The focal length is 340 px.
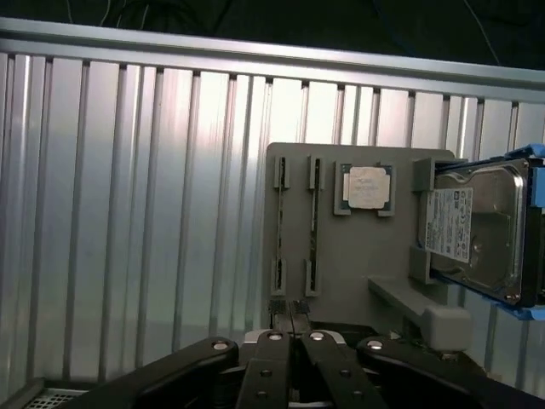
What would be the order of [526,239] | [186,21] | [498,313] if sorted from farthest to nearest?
[186,21] > [498,313] > [526,239]

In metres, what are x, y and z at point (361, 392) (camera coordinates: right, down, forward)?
(0.020, 0.042, 0.076)

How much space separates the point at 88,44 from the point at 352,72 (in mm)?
291

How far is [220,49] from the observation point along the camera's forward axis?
36.1 cm

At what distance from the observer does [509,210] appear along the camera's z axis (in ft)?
0.75

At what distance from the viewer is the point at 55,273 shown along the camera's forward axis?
363 mm

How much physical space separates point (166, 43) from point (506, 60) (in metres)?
1.36

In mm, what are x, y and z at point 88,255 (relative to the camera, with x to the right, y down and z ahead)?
(-200, 51, 364)

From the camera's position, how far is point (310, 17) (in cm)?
116.7

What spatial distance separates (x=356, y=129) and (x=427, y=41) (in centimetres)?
108.7

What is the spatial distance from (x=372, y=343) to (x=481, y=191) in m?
0.21

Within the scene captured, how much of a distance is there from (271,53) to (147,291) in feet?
0.96

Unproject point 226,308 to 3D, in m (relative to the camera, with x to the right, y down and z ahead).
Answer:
(-0.050, 0.109, 0.369)

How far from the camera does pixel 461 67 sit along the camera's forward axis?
1.215ft

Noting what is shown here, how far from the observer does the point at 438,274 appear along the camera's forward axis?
1.069 feet

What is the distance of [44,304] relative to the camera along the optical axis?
0.36 meters

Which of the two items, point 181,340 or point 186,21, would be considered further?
point 186,21

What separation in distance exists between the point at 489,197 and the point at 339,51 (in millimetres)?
220

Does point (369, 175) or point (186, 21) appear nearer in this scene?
point (369, 175)

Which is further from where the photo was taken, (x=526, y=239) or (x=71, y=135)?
(x=71, y=135)

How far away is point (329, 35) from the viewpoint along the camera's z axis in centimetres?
117.3

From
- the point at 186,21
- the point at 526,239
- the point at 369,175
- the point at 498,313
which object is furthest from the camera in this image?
the point at 186,21

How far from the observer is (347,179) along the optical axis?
350 millimetres
